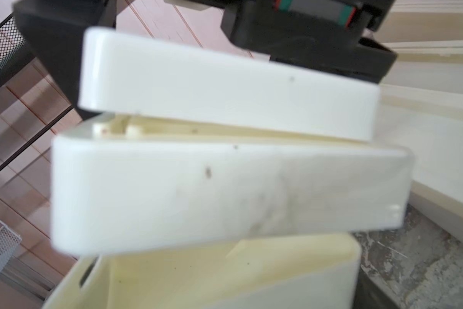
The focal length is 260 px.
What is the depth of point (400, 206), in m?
0.065
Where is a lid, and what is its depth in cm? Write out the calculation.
Position in the image: (228, 82)
Opposite edges: (82, 67), (377, 105)
Span in pixels = sqrt((377 - 82)**2 + (105 - 67)**2) = 297 px
Actual span ~ 6.7 cm
Distance from the camera = focal length * actual span / span in pixels = 260 * 6.7 / 297 = 5.9 cm
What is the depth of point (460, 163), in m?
0.160
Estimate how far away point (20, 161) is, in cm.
51.7
